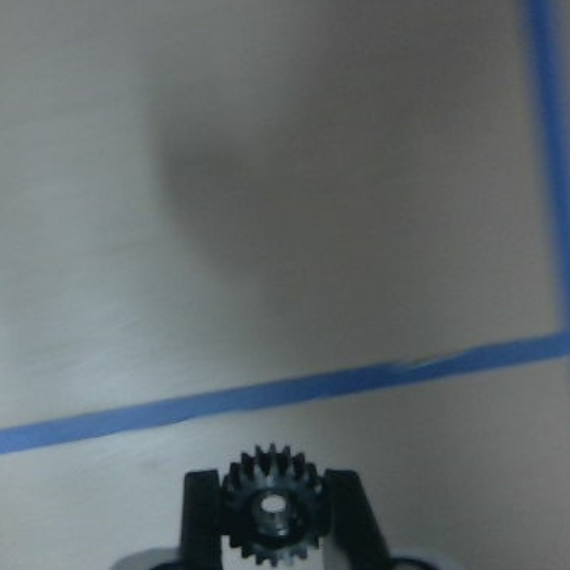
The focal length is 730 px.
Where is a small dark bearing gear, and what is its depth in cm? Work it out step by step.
Position in the image: (275, 491)
Edge pixels: (223, 504), (327, 504)
Size in the image = 327 − 223 = 104 px
Actual size ≈ 2.0 cm
Distance from the camera = focal length × actual size / size in the image = 730 × 2.0 / 104 = 14.0 cm
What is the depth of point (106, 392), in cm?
26.1
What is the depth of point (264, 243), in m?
0.24
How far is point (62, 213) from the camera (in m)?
0.24
